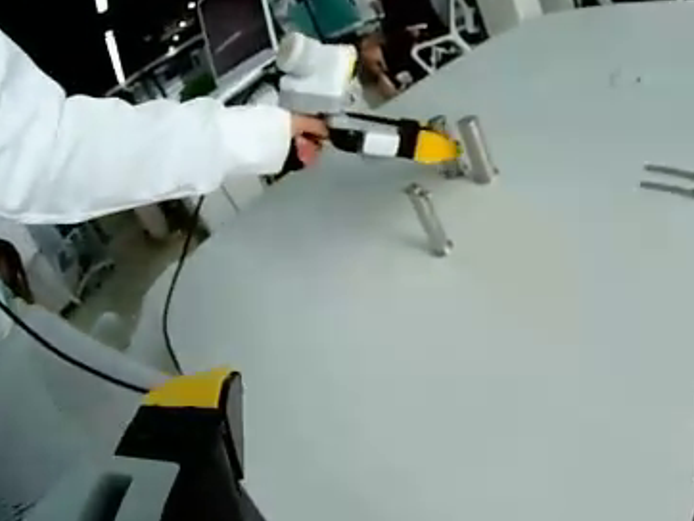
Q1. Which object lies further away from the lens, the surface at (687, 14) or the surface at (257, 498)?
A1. surface at (687, 14)

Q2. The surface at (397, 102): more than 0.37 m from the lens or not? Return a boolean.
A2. True

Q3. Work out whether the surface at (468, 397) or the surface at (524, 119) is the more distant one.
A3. surface at (524, 119)

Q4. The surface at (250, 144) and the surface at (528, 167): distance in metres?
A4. 0.263

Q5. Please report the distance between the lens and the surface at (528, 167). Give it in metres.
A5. 0.352

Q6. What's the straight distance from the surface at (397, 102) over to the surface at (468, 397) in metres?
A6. 0.642

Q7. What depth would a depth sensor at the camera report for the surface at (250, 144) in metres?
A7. 0.355

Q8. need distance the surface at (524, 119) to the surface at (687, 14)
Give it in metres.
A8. 0.551

